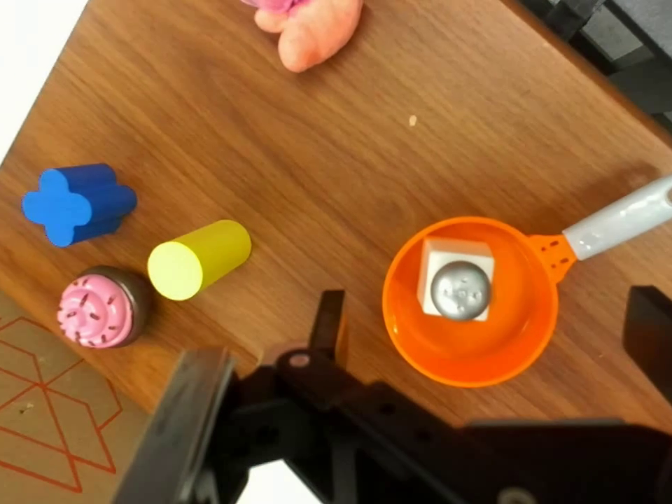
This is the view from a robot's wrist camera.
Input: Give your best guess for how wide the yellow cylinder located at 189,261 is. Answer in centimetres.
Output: 2.9
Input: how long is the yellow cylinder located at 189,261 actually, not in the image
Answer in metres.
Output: 0.062
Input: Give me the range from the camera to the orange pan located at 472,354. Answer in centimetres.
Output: 29.1
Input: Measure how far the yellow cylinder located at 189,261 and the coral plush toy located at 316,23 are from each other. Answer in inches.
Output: 5.2
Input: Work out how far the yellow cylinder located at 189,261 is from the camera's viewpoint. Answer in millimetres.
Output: 259
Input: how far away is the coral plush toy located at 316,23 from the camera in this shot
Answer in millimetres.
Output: 244
